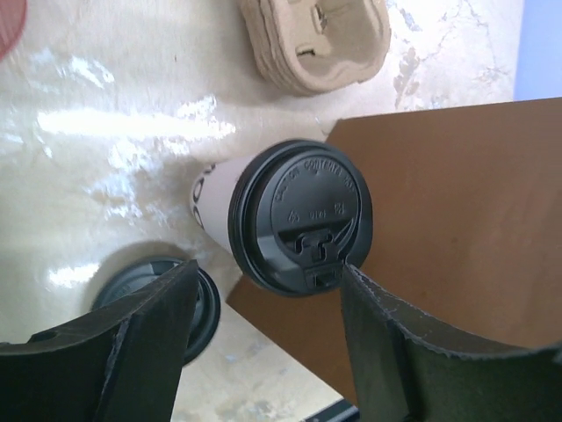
- quick q: the point at (381, 302) farther from cam than the point at (505, 224)?
(A) No
(B) Yes
- A
- For the log: distance between the point at (219, 135) and the point at (168, 40)?
(A) 22 centimeters
(B) 4 centimeters
(C) 13 centimeters
(D) 8 centimeters
- D
- is the point at (515, 173) nearer to camera compared to the point at (168, 40)
(A) Yes
(B) No
- A
- The point at (83, 69) is how far from the camera?
(A) 10 centimeters
(B) 22 centimeters
- B
